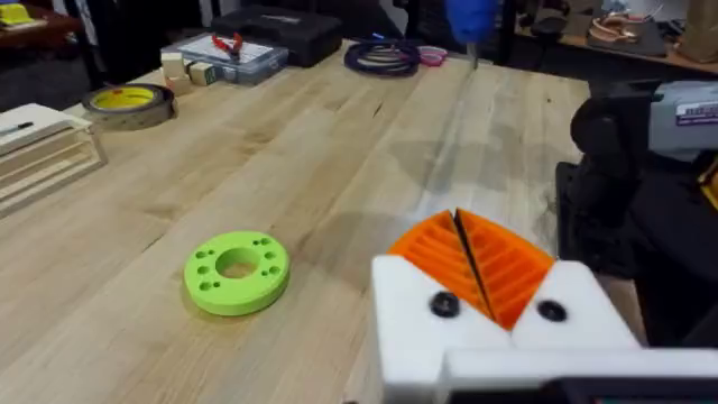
Input: Which is closer to where the photo was taken from, the spot at (261, 37) or the spot at (219, 265)?
Output: The spot at (219, 265).
Input: Guess how far the spot at (177, 155) is from the lens.
Output: 53 cm.
Input: Tell me the distance from the viewpoint to the spot at (130, 166).
Output: 50 cm.
Input: Depth reading at the spot at (139, 71)?
Output: 230 cm.
Input: For the spot at (325, 57) and the spot at (63, 368), whose distance to the camera is larger?
Output: The spot at (325, 57).
